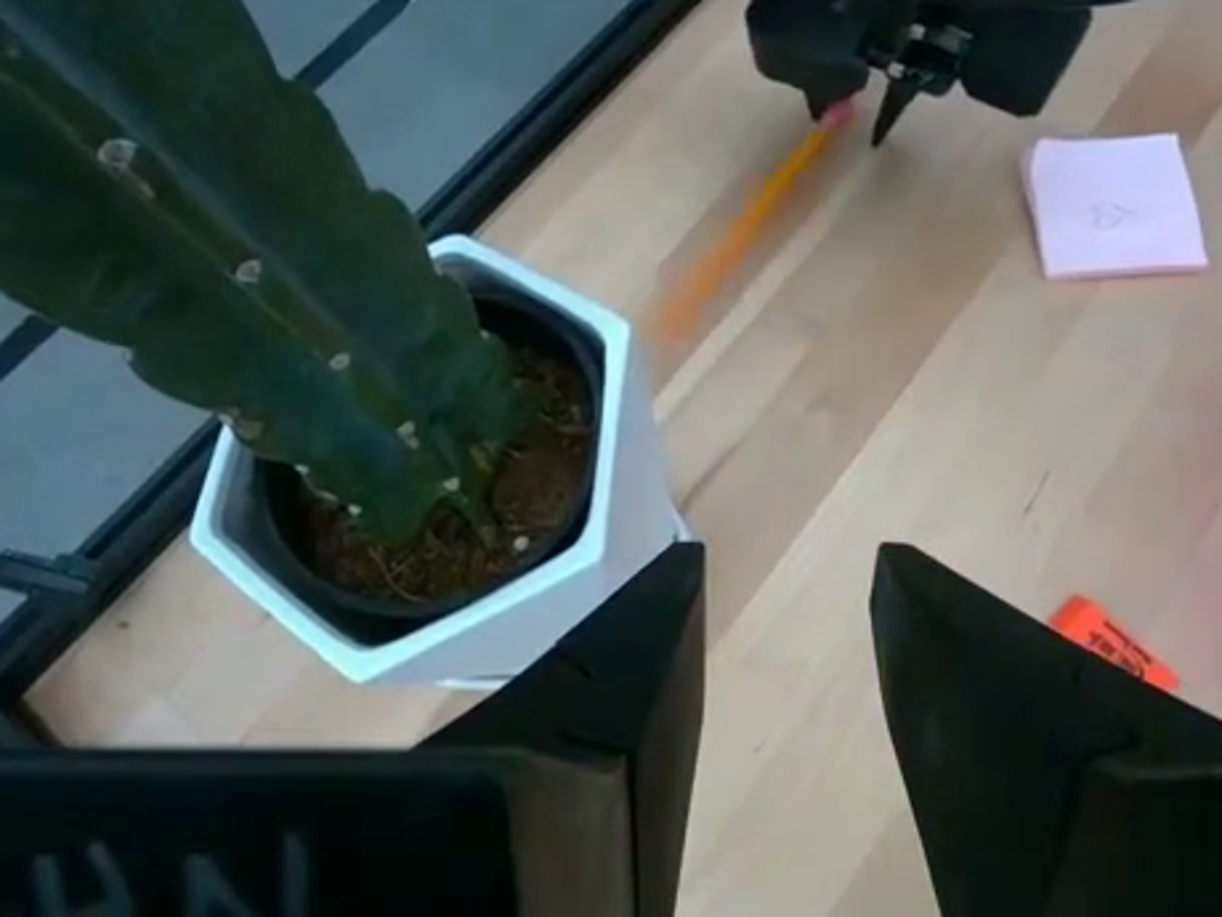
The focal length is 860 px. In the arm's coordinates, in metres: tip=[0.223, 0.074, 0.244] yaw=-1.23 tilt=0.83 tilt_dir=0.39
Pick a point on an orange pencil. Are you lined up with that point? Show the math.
Orange pencil: pixel (692, 293)
Going straight down, the gripper lands at: (774, 795)
Offset right in the picture ≈ -0.033 m
Offset up in the picture ≈ 0.236 m
Picture right, in the arm's axes = (cos(yaw), sin(yaw)) = (cos(-1.23), sin(-1.23)) = (0.334, -0.942)
Picture up, in the arm's axes = (-sin(yaw), cos(yaw)) = (0.942, 0.334)
Move = offset right · picture right + offset up · picture up = -0.033 · (0.334, -0.942) + 0.236 · (0.942, 0.334) = (0.211, 0.110) m
New position = tip + move = (0.223, 0.074) + (0.211, 0.110) = (0.434, 0.184) m
Length of the move = √(0.211² + 0.110²) = 0.238 m
Lined up (within 0.02 m)? 0.238 ≥ 0.02, so no
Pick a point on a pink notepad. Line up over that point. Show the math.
Pink notepad: pixel (1111, 198)
Going straight down, the gripper lands at: (774, 795)
Offset right in the picture ≈ 0.178 m
Offset up in the picture ≈ 0.273 m
Picture right, in the arm's axes = (cos(yaw), sin(yaw)) = (cos(-1.23), sin(-1.23)) = (0.334, -0.942)
Picture up, in the arm's axes = (-sin(yaw), cos(yaw)) = (0.942, 0.334)
Move = offset right · picture right + offset up · picture up = 0.178 · (0.334, -0.942) + 0.273 · (0.942, 0.334) = (0.317, -0.076) m
New position = tip + move = (0.223, 0.074) + (0.317, -0.076) = (0.540, -0.002) m
Length of the move = √(0.317² + (-0.076)²) = 0.326 m
Lined up to begin with (within 0.02 m)? 0.326 ≥ 0.02, so no
